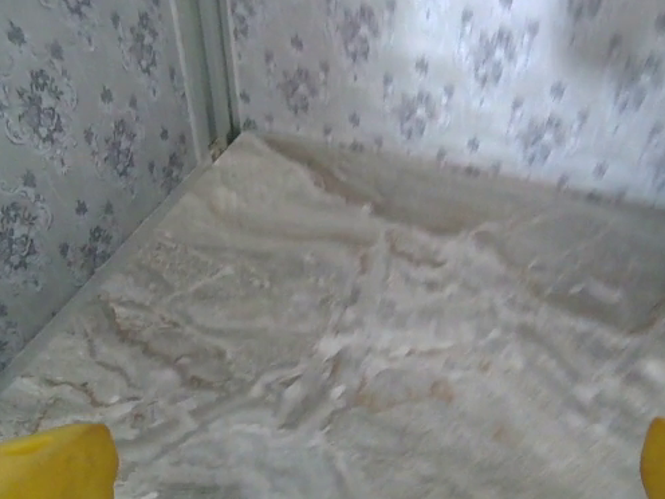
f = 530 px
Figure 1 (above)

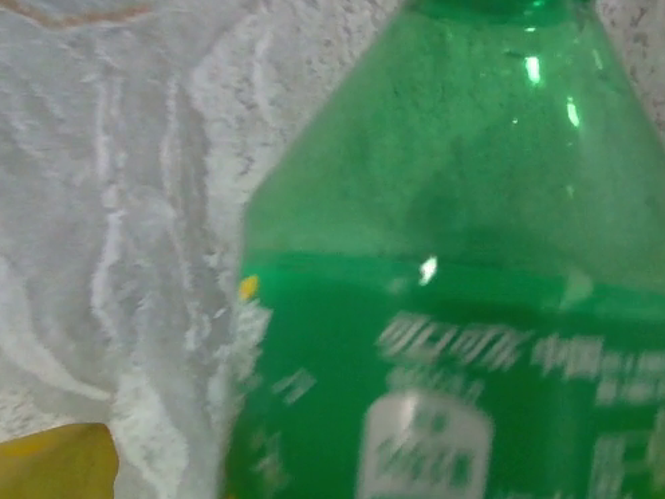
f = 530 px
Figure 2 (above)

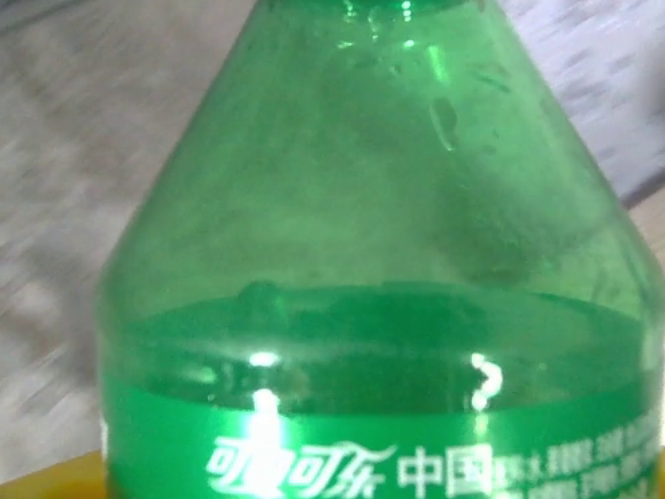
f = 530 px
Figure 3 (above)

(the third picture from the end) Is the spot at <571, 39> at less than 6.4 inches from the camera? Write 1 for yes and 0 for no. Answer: 0
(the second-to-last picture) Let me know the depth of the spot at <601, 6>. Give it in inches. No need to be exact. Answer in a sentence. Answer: The spot at <601, 6> sits about 4 inches away.
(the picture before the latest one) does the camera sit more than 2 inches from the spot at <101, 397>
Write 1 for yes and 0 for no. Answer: 1
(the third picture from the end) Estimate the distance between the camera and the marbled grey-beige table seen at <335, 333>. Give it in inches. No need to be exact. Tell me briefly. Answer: 13 inches, roughly.
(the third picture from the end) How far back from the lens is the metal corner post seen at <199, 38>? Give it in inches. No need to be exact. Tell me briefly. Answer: Around 19 inches.
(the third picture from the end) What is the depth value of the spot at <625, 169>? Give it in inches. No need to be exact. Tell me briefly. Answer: Estimated at 18 inches.
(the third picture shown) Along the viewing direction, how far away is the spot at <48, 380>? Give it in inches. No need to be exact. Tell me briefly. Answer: Close to 10 inches.
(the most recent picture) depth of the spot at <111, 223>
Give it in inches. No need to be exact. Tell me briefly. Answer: 12 inches from the camera.
